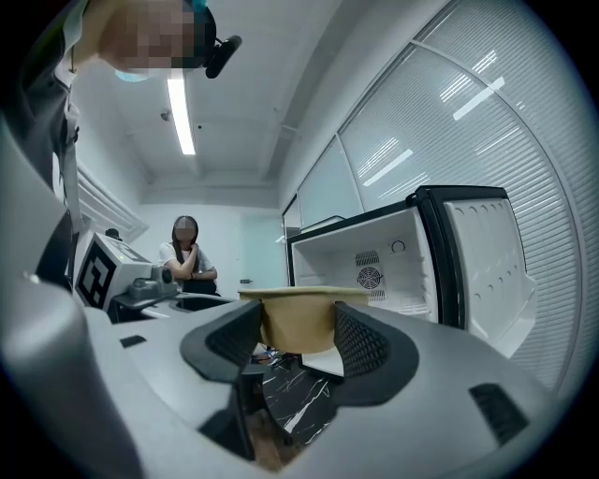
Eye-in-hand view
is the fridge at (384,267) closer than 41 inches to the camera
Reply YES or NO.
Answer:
YES
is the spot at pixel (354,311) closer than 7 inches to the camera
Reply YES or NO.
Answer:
YES
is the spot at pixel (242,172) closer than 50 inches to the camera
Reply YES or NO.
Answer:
NO
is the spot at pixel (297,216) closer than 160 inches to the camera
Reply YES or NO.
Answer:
YES
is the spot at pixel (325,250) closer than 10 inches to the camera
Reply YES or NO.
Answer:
NO
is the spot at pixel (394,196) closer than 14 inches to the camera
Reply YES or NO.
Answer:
NO
